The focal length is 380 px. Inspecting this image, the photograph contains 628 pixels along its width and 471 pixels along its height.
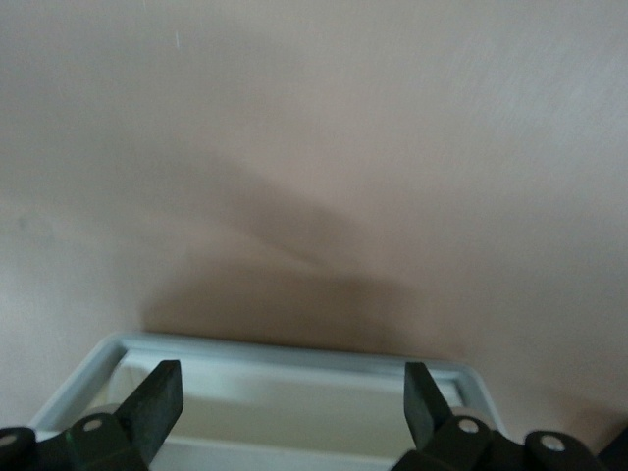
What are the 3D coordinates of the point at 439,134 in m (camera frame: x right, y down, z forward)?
(0.072, -0.062, 0.223)

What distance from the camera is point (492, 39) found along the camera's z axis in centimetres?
20.1

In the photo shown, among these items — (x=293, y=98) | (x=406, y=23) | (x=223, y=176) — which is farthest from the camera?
(x=223, y=176)

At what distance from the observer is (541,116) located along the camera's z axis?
0.214 m

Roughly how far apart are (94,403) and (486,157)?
298 millimetres

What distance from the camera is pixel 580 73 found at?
8.00 inches

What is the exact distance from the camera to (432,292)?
0.267 m

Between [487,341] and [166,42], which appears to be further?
[487,341]

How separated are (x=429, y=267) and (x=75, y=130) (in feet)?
0.816

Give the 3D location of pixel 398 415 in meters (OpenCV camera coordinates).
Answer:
(0.062, 0.132, 0.285)

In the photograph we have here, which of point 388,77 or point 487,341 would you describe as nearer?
point 388,77

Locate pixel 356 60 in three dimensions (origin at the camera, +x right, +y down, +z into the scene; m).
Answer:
(0.022, -0.100, 0.211)

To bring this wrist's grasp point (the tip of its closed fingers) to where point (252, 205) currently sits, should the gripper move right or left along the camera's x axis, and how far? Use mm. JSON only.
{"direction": "left", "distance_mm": 32}

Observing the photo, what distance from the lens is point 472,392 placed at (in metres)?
0.269

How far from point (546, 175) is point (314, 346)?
199 millimetres

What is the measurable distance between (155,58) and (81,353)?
250 millimetres

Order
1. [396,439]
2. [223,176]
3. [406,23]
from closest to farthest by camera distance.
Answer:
[406,23] < [223,176] < [396,439]

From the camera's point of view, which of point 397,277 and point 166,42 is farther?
point 397,277

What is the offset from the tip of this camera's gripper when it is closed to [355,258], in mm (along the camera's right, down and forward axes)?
(37, -49, 97)

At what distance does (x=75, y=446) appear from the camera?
9.6cm

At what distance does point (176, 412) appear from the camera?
146mm

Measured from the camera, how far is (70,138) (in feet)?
0.802

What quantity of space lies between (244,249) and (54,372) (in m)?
0.223

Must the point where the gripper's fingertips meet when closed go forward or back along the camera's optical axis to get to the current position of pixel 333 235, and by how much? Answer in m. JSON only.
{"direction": "forward", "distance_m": 0.091}

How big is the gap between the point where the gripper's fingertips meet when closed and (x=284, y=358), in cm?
12.6

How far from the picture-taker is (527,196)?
0.764 feet

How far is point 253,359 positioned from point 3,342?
0.740 feet
